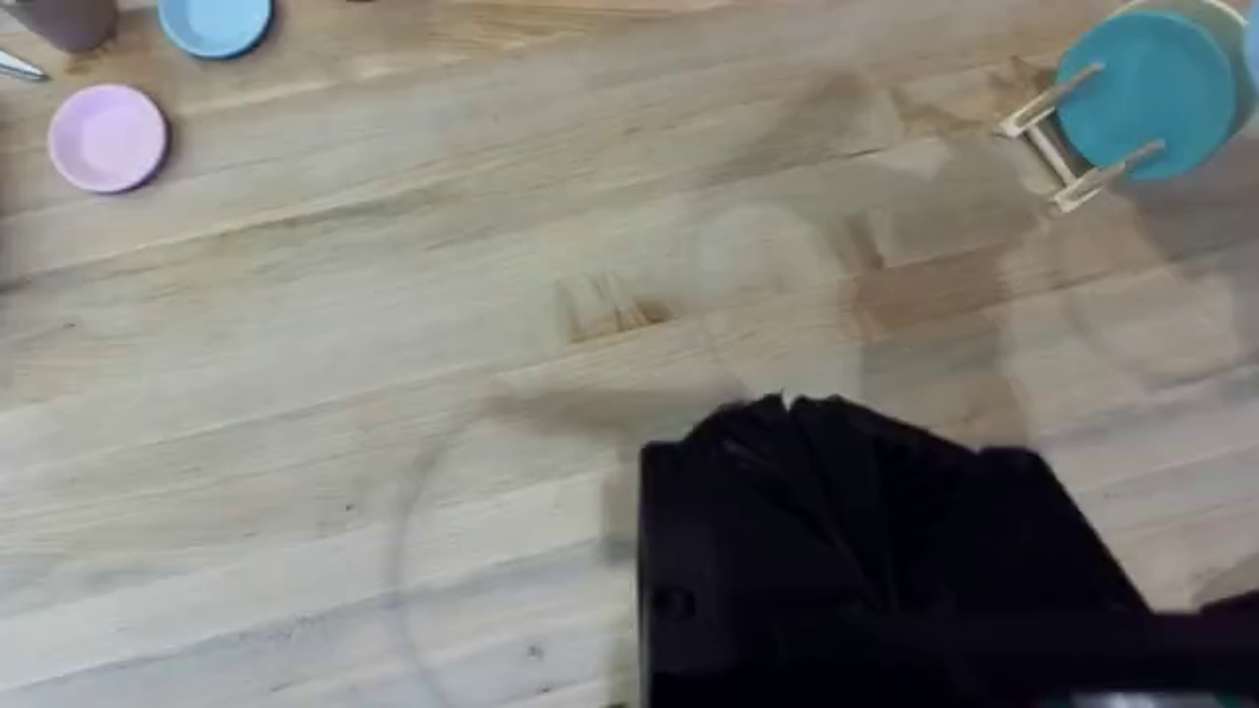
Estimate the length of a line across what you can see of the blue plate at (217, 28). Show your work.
True span ~ 7.4 cm
Edge pixels: (164, 29), (266, 29)
Apparent span = 266 - 164 = 102 px
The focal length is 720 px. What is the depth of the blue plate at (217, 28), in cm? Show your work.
Distance from the camera = focal length * true span / apparent span = 720 * 7.4 / 102 = 52.2 cm
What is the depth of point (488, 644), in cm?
49.0
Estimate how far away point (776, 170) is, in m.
0.537
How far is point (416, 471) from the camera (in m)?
0.502
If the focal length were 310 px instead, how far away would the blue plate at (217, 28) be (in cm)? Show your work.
Distance from the camera = focal length * true span / apparent span = 310 * 7.4 / 102 = 22.5 cm
